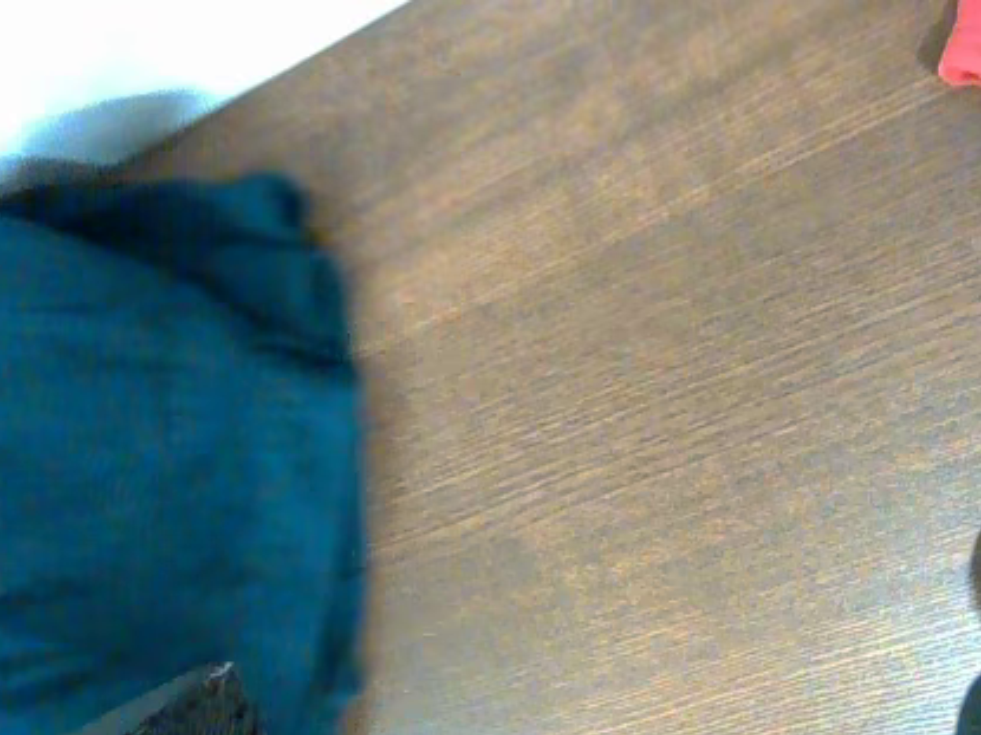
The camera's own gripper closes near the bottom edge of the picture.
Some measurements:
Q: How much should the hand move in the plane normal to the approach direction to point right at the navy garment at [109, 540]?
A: left: 9.9 inches; down: 5.6 inches
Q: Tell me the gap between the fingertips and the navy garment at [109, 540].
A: 15.0 inches
